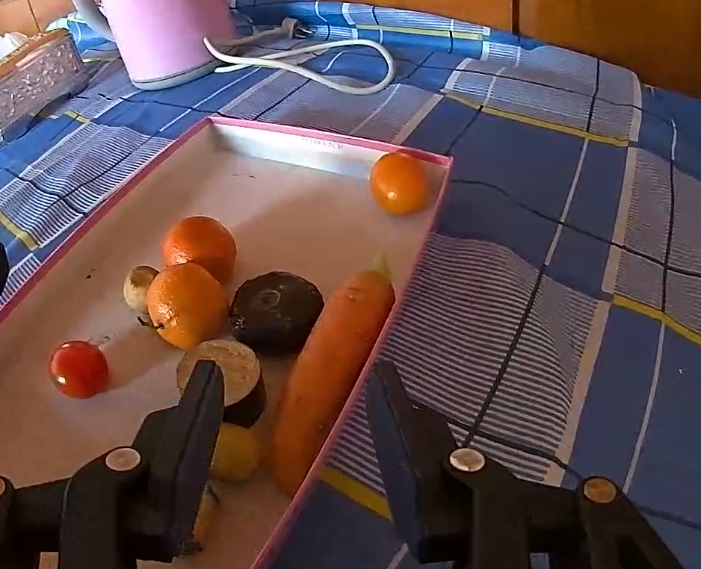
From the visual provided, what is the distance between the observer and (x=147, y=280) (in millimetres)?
219

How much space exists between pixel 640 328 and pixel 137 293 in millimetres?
269

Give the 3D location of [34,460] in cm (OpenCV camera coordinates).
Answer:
(-15.0, 9.1, 17.5)

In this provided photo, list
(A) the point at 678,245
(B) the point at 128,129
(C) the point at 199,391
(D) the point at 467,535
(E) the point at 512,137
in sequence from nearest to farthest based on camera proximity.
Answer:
(D) the point at 467,535
(C) the point at 199,391
(A) the point at 678,245
(E) the point at 512,137
(B) the point at 128,129

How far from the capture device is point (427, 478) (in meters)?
0.08

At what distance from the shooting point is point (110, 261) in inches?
10.34

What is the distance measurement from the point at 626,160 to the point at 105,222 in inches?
15.00

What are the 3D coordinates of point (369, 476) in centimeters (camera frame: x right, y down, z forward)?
(0.9, 7.8, 17.7)

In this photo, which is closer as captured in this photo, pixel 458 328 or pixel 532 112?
pixel 458 328

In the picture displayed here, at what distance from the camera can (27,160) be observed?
39.9cm

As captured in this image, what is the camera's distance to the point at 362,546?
15.8 centimetres

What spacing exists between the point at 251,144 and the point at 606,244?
10.11 inches

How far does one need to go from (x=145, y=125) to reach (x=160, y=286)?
273 millimetres

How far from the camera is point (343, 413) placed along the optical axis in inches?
6.64

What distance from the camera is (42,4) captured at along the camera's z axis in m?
0.77

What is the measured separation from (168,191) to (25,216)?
15.0 centimetres

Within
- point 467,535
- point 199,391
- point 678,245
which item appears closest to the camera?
point 467,535

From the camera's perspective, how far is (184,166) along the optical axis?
12.20 inches

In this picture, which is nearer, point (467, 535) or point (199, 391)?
point (467, 535)

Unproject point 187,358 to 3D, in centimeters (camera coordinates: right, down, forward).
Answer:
(-6.8, 3.2, 18.4)

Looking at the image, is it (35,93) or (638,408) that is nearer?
(638,408)

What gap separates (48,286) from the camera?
0.23m

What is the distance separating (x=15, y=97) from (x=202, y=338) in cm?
49.9
